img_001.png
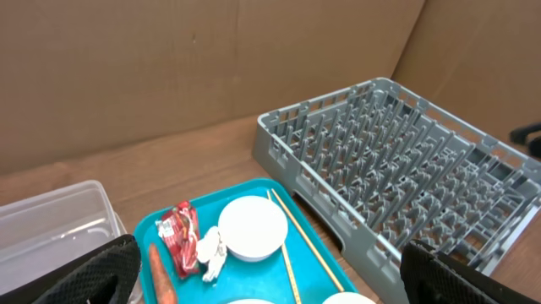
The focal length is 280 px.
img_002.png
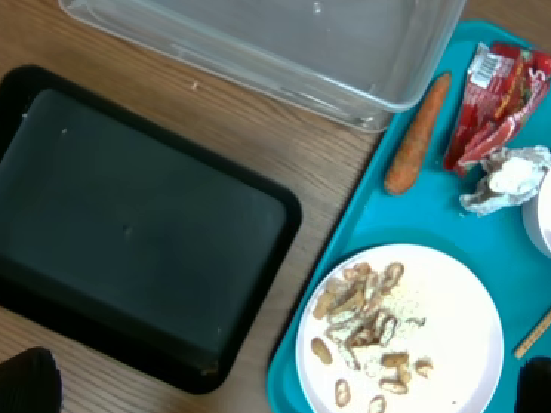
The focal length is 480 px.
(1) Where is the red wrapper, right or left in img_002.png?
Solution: right
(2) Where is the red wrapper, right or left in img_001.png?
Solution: left
